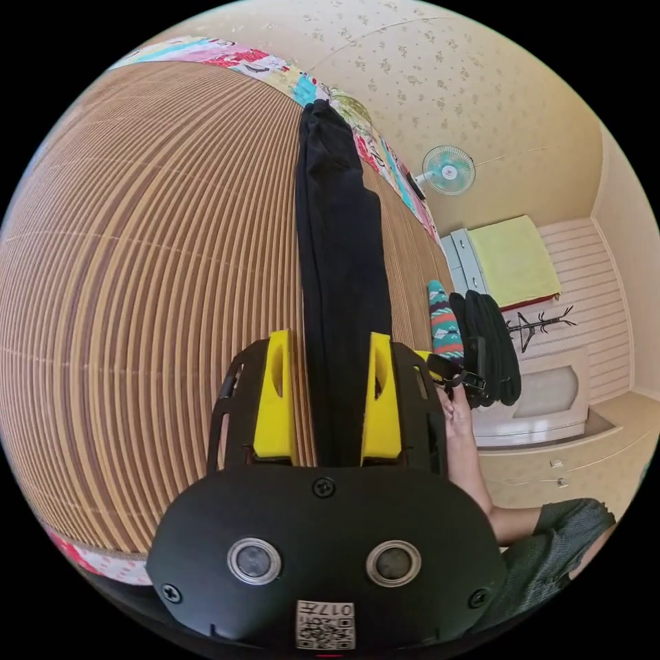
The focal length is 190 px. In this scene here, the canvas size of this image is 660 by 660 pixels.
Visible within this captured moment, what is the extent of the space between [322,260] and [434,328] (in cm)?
55.2

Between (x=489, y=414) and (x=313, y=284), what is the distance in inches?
124.58

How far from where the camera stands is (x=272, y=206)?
227mm

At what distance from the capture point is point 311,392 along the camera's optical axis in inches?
8.96

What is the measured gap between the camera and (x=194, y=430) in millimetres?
127

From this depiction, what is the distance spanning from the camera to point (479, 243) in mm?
1938

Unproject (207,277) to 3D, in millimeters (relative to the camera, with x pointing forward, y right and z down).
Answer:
(157, -121, -58)

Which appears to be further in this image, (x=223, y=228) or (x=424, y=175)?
(x=424, y=175)

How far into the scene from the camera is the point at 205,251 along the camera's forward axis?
0.511 ft

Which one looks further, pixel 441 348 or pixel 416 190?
pixel 416 190

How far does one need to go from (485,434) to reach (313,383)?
3.22 m

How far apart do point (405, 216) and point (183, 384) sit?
954 millimetres

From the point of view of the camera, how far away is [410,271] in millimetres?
602

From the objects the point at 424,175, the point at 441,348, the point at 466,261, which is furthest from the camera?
the point at 466,261

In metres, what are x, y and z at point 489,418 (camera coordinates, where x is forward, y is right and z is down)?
(2.117, 2.239, 1.156)

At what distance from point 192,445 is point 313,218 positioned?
323 millimetres

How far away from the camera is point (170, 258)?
0.423ft

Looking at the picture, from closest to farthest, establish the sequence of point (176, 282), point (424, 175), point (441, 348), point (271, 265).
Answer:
point (176, 282), point (271, 265), point (441, 348), point (424, 175)

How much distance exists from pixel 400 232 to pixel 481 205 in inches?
83.78

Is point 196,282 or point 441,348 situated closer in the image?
point 196,282

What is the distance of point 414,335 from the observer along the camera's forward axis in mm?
524

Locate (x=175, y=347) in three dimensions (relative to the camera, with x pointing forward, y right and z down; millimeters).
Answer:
(129, -132, 8)

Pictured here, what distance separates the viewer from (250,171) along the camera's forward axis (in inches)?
8.01
